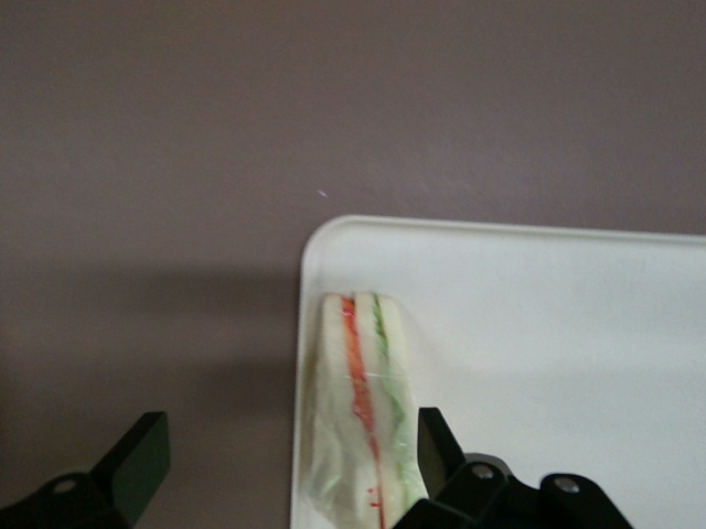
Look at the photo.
The image puts pixel (x=686, y=122) at a depth of 11 inches.
Pixel (x=220, y=468) appears at a camera distance of 12 inches.
Pixel (x=444, y=72) sits 11 inches from the camera.
The distance from the camera to pixel (x=235, y=169) is 11 inches.
